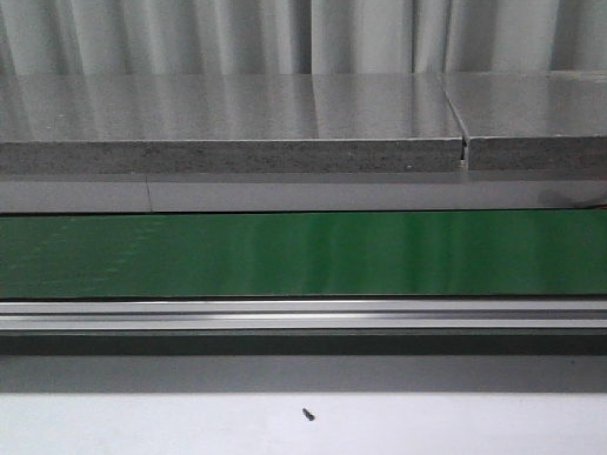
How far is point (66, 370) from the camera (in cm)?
40.6
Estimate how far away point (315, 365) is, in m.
0.41
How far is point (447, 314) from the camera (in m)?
0.36
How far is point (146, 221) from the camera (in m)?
0.48
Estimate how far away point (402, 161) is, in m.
0.65
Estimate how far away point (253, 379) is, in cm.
39.8
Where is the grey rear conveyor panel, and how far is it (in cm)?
(226, 193), 68.9 cm
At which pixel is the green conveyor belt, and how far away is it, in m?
(586, 251), 0.414 m
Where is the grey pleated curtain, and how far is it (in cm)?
(45, 32), 127.3 cm
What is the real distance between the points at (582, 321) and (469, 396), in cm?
8.6
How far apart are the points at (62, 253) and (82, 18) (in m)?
1.03
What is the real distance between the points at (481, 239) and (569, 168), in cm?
28.2
